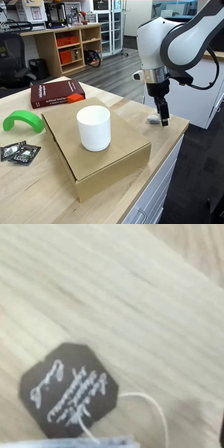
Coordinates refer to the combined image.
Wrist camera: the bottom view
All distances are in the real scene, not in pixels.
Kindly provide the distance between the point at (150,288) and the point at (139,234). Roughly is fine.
18 millimetres
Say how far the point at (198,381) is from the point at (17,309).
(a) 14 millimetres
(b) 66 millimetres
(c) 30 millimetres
b
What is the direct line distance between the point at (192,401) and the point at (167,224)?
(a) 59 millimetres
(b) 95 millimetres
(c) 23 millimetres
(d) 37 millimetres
a
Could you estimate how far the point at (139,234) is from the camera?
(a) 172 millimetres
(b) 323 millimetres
a
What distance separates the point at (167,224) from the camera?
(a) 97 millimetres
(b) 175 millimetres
b
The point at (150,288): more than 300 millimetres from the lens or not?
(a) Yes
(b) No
b
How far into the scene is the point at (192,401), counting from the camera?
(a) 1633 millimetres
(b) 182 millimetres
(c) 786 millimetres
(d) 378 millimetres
b
